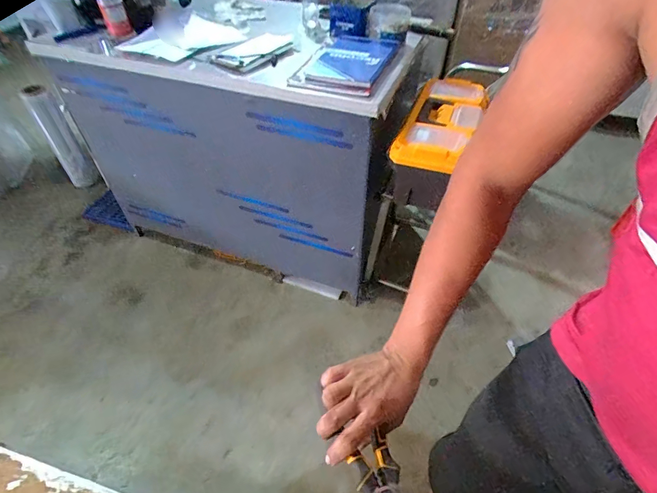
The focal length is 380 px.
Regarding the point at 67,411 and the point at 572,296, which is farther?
the point at 572,296

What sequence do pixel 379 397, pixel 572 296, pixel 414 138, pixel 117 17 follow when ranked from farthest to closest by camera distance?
pixel 572 296, pixel 117 17, pixel 414 138, pixel 379 397

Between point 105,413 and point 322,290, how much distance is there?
87.4cm

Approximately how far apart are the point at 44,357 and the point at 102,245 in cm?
53.9

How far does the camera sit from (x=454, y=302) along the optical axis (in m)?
0.465

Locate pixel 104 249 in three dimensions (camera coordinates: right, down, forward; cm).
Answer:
(-105.8, 1.5, 177.9)

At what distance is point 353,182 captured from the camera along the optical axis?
113.6 centimetres

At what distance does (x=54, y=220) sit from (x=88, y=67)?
1293 mm

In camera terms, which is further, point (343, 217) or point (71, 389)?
point (71, 389)

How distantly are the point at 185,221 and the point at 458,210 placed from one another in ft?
4.460

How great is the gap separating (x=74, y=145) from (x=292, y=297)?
55.34 inches

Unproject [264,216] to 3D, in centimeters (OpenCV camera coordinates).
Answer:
(-22.9, -10.7, 135.5)

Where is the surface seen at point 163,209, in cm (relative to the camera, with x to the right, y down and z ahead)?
(-68.5, -15.3, 156.0)

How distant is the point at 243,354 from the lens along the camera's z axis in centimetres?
144.2

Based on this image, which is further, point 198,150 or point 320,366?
point 320,366

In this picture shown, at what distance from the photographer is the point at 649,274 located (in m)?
0.288

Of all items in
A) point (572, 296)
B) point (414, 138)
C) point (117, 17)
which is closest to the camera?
point (414, 138)

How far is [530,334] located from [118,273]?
1.762 meters

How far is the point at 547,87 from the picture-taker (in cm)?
29.9

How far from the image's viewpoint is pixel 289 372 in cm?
139.3

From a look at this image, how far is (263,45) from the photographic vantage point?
42.98 inches

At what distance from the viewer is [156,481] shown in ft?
3.698

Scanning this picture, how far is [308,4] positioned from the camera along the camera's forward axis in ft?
3.858
